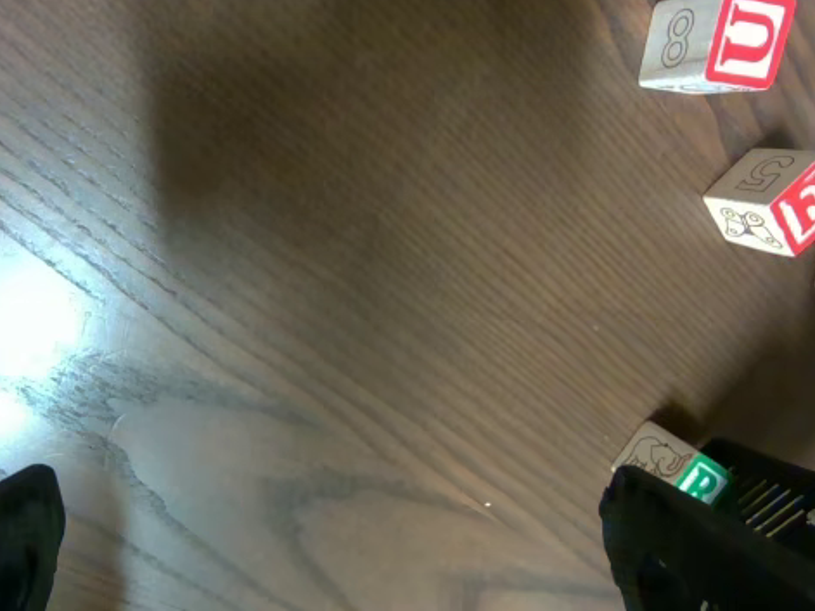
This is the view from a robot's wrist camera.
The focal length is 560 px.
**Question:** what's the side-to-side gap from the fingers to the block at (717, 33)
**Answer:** 131 millimeters right

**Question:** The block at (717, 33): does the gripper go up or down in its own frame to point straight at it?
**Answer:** up

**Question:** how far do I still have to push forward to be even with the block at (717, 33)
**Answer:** 136 millimeters

